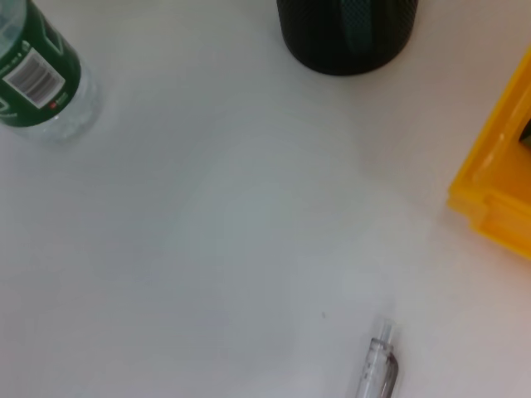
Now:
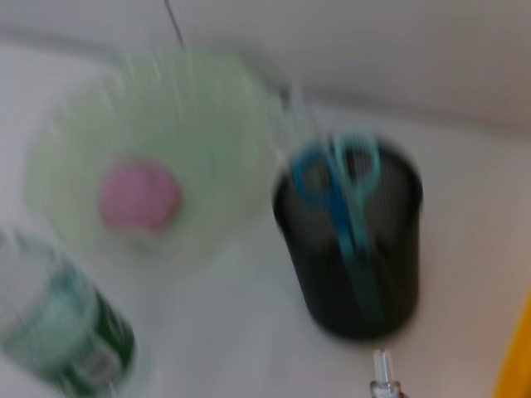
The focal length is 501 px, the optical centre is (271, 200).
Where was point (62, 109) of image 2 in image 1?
out of view
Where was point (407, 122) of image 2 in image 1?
out of view
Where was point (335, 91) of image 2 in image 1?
out of view
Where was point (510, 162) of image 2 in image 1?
out of view
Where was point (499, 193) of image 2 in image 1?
out of view
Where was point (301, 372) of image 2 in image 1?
[274, 104]
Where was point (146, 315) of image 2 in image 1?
[91, 44]
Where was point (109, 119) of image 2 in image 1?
out of view
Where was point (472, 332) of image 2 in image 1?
[468, 57]
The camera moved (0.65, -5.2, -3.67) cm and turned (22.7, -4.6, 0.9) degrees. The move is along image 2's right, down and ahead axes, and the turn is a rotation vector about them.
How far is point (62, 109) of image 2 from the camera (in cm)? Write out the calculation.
In image 1: out of view, so can't triangulate
Depth by eye ≈ 47.9 cm
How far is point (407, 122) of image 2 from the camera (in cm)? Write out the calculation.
In image 1: out of view, so can't triangulate
Depth by eye ≈ 45.3 cm
